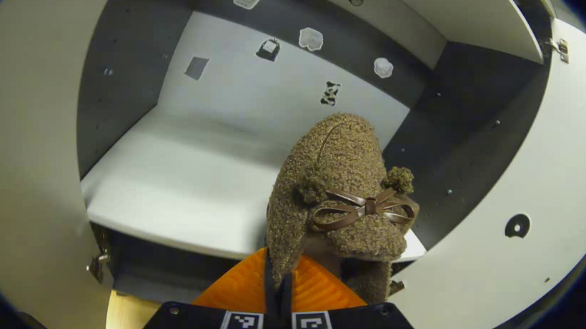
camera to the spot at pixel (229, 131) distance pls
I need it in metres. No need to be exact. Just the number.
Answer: 0.38
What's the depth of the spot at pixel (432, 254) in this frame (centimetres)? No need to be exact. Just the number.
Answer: 31
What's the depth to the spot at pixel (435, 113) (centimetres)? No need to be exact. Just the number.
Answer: 39
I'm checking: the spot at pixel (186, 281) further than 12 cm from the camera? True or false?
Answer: true
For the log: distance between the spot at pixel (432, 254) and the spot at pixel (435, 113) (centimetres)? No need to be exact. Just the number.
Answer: 30
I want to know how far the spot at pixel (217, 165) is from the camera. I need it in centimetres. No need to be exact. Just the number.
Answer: 29
